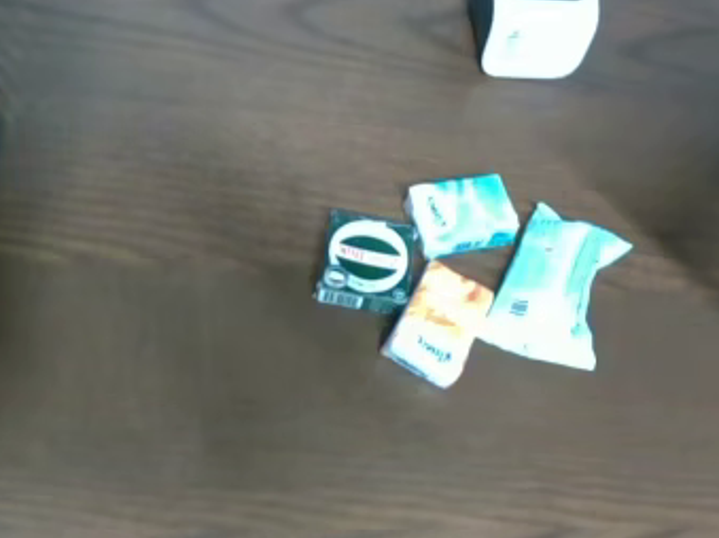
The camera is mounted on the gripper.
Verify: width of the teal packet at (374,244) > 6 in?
No
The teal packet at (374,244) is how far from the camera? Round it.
The depth is 48 cm.
